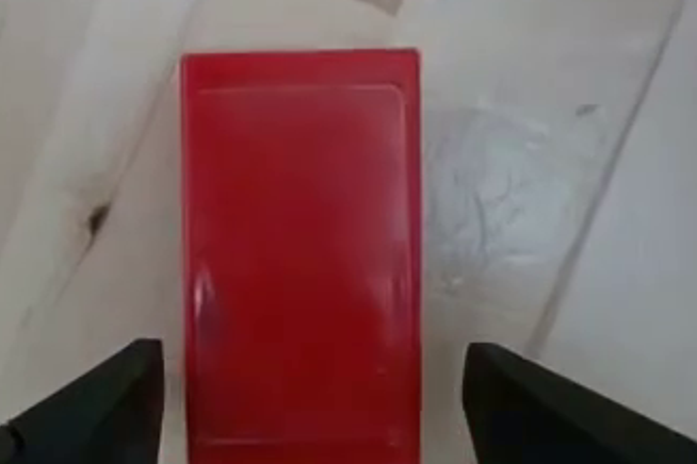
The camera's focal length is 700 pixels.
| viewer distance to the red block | 9.9 cm. |
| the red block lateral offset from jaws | Left: 0.3 cm. |
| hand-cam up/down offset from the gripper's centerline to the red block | Up: 2.0 cm. |
